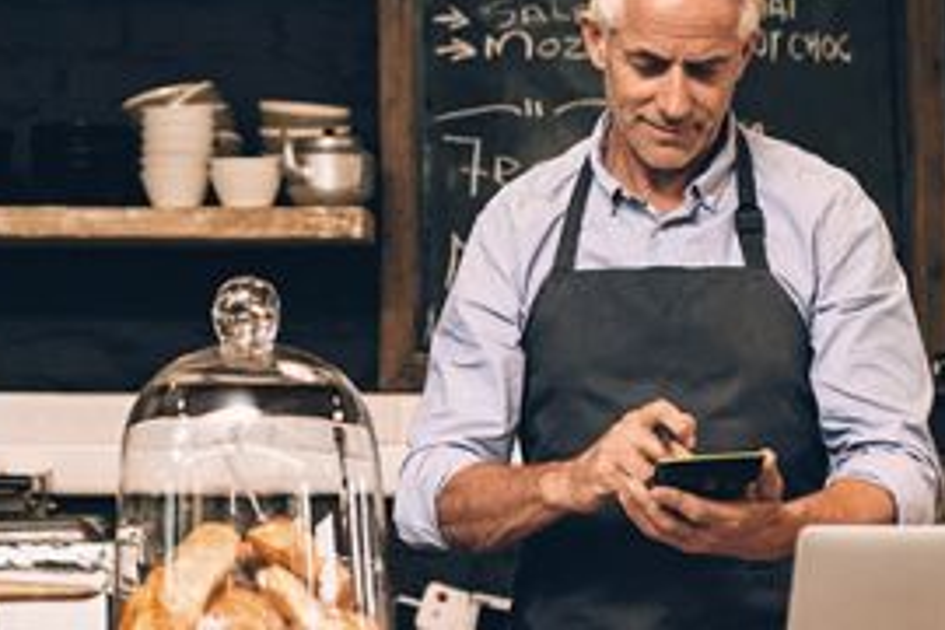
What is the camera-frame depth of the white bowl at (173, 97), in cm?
493.8
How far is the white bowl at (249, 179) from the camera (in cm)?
489.1
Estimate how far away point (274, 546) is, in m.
2.051
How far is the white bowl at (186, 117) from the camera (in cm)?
487.9
